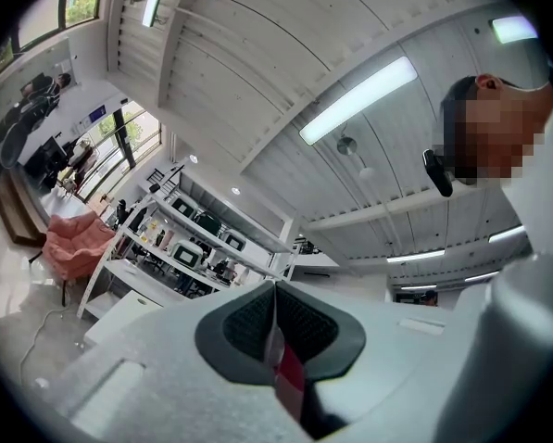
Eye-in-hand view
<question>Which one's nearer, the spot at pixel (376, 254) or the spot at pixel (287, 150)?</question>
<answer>The spot at pixel (287, 150)</answer>
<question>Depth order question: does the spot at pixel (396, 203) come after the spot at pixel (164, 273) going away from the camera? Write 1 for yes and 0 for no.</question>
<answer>0</answer>
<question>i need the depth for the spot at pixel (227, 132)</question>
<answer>1.98 m</answer>
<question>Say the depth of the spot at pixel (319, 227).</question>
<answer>3.00 m</answer>
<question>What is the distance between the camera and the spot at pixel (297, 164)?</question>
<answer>2.09 m</answer>
